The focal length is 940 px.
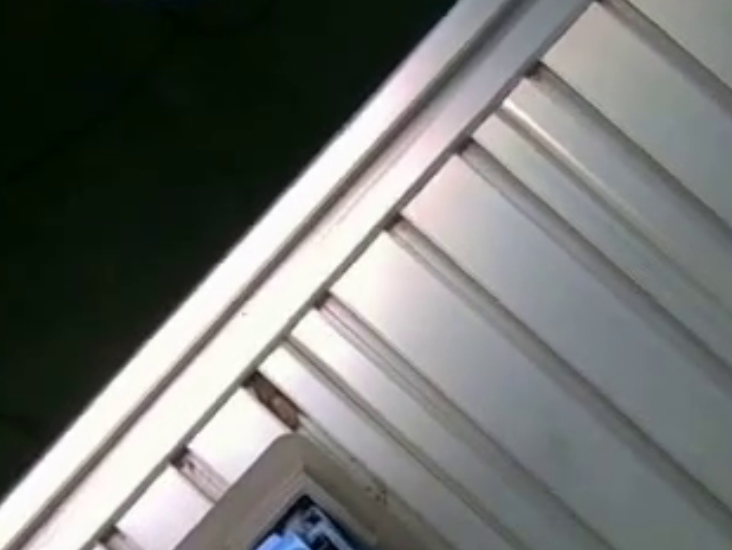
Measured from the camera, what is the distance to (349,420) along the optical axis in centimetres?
35.0

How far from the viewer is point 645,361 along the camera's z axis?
0.361 meters

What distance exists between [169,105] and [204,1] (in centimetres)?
14.5

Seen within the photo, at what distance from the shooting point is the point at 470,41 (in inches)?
14.75

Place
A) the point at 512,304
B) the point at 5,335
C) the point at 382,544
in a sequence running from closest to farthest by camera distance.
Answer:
the point at 382,544 → the point at 512,304 → the point at 5,335

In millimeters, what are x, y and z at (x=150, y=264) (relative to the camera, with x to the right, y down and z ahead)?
(-274, -13, 1181)

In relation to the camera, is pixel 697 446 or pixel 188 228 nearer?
pixel 697 446

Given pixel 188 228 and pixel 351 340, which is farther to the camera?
pixel 188 228

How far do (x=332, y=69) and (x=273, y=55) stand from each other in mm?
78

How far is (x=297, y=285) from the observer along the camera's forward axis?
0.357 metres

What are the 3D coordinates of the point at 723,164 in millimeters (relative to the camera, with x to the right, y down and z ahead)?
(134, -40, 375)

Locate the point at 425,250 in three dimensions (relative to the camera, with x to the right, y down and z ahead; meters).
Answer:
(0.022, -0.009, 0.365)

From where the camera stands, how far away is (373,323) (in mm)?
357

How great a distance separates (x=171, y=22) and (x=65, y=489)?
3.264 ft

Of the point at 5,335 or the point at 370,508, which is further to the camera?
the point at 5,335

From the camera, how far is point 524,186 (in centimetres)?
36.9

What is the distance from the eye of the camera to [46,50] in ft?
3.995

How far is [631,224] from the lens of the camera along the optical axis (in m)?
0.371

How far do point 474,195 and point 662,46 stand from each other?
3.64 inches

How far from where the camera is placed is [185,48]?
4.042ft

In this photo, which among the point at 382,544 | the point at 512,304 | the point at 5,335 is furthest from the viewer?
the point at 5,335

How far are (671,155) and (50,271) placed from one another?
951 mm

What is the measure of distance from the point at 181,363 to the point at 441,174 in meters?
0.122
